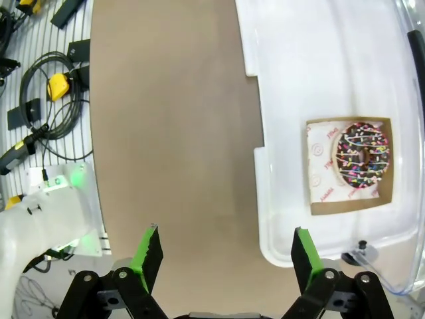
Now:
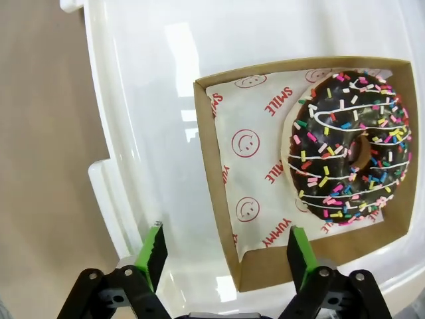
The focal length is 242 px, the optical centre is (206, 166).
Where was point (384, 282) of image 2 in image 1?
[391, 237]
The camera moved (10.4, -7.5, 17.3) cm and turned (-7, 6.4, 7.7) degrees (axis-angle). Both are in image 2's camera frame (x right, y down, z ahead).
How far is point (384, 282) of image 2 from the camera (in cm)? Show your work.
Match in image 1: (391, 237)
Lens distortion: too large to triangulate
Depth: about 17.0 cm
